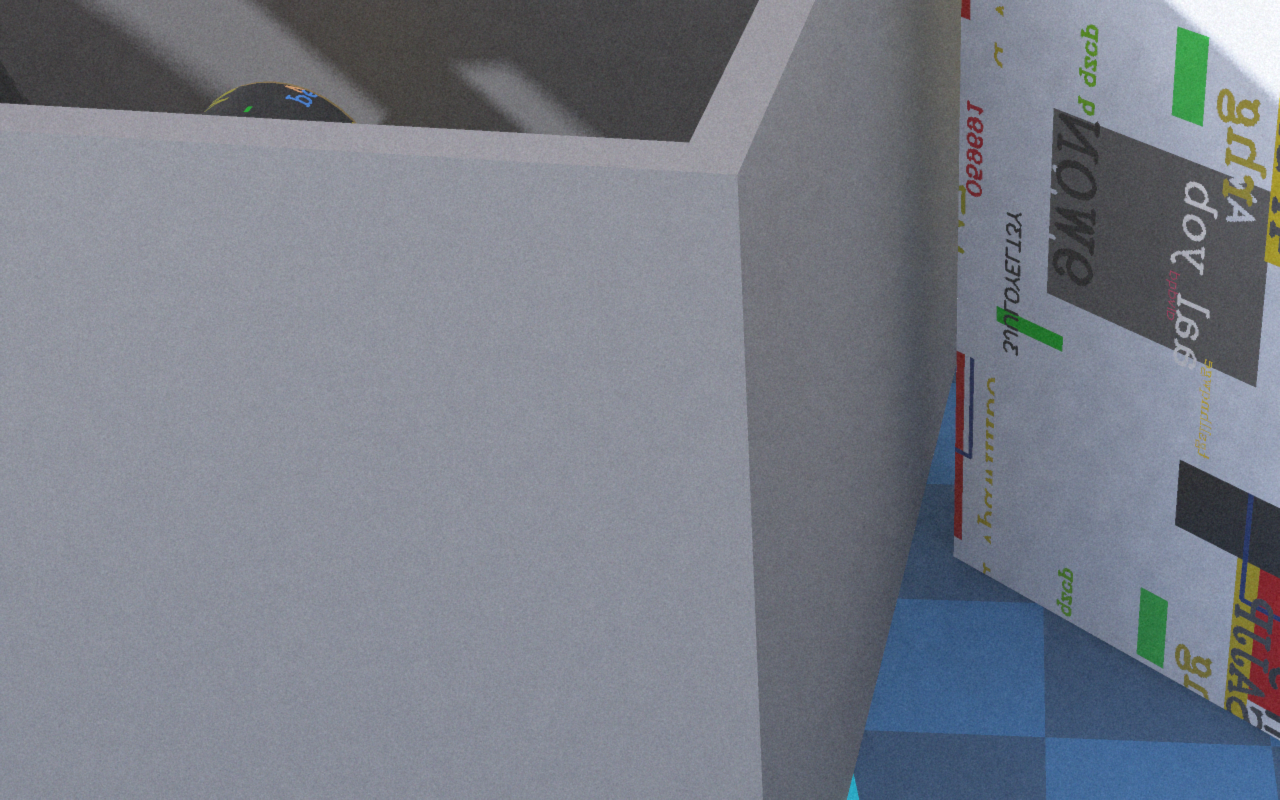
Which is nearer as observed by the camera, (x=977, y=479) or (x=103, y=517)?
(x=103, y=517)

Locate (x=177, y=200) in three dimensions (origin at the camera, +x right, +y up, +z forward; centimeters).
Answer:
(-6.4, 2.8, 33.8)

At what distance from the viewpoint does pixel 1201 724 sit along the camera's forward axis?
0.478m

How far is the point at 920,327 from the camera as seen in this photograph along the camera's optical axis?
0.517 metres

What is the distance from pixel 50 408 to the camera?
1.193 feet

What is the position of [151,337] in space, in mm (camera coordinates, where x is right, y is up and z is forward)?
(-70, 9, 352)

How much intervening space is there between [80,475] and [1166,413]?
0.205 meters

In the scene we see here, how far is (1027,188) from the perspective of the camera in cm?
46.4

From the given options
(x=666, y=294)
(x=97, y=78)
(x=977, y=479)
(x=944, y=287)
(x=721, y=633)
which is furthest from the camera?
(x=97, y=78)

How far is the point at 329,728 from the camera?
0.386 metres

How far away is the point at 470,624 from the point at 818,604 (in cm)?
7.0

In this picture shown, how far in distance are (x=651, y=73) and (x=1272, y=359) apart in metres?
0.246

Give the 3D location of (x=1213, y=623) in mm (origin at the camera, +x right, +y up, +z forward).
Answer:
(111, -43, 472)

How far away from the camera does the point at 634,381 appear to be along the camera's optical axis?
33.6cm

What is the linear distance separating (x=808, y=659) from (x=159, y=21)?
0.340 meters

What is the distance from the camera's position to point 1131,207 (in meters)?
0.445

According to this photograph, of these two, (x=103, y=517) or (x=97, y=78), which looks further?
(x=97, y=78)

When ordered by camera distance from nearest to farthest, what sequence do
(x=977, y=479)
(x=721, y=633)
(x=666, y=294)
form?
(x=666, y=294) → (x=721, y=633) → (x=977, y=479)

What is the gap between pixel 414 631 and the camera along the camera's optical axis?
0.370 m

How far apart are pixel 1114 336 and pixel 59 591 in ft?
0.662

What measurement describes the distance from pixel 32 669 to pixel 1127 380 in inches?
8.21

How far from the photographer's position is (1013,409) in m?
0.493
